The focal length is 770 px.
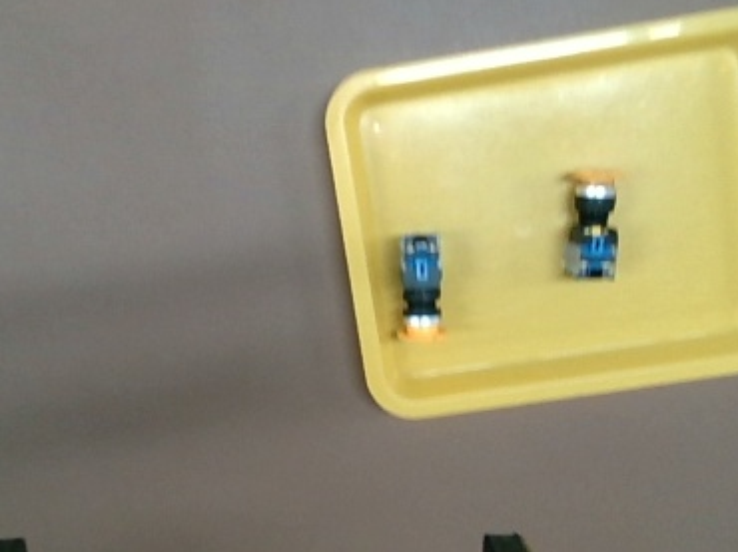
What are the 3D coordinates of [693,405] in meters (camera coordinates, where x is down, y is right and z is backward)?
(0.103, 0.256, -0.633)

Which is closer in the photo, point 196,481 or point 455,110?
point 455,110

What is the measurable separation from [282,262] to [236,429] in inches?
5.70

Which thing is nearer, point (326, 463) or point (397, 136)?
point (397, 136)

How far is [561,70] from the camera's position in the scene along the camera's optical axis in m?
0.584

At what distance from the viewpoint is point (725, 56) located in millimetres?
588

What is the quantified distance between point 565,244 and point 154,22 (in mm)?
357

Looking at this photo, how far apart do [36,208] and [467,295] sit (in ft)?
1.141

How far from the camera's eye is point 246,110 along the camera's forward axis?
23.01 inches

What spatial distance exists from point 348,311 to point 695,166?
0.937 ft

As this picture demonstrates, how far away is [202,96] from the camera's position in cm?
58.2

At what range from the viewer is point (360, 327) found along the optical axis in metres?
0.589

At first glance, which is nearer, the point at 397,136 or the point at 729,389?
the point at 397,136

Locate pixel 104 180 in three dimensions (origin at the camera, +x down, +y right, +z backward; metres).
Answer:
(-0.075, -0.207, -0.591)

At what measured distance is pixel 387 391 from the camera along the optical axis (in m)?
0.598

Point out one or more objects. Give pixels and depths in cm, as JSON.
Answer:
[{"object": "tray", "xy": [563, 50], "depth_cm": 56.6}]

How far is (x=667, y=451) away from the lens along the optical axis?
640 mm

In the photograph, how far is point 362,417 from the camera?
2.065 feet
